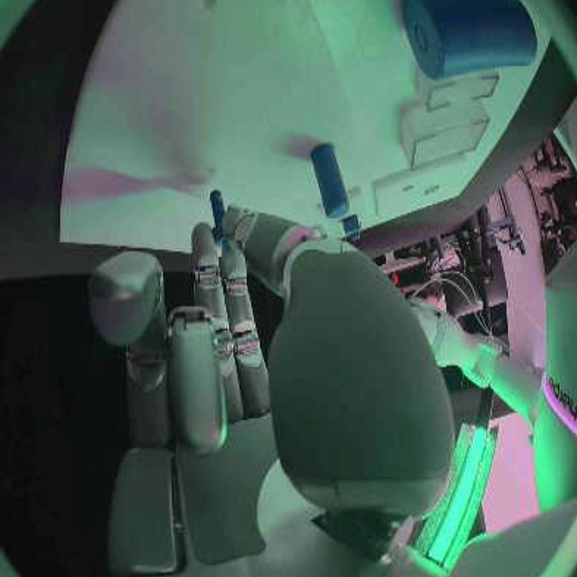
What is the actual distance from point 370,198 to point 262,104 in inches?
7.19

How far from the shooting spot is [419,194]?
232 mm

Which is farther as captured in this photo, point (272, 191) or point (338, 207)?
point (272, 191)

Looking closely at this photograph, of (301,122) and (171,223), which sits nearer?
(301,122)

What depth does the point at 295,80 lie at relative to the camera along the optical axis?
7.9cm

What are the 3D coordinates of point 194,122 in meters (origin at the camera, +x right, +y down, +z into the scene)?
(-0.048, -0.071, 0.084)

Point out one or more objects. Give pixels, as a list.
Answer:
- large cylinder (469, 30)

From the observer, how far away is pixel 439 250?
1.144 meters

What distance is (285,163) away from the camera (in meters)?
0.141

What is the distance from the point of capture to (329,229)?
30.3 centimetres

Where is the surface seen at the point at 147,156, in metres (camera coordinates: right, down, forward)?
(-0.081, -0.064, 0.088)

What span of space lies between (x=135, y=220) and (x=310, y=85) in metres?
0.157

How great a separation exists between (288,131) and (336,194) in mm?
45

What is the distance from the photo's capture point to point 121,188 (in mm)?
98

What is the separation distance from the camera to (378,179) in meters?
0.192

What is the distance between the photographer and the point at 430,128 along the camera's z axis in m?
0.104

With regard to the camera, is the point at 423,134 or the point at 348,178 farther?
the point at 348,178

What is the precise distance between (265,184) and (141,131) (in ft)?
0.335
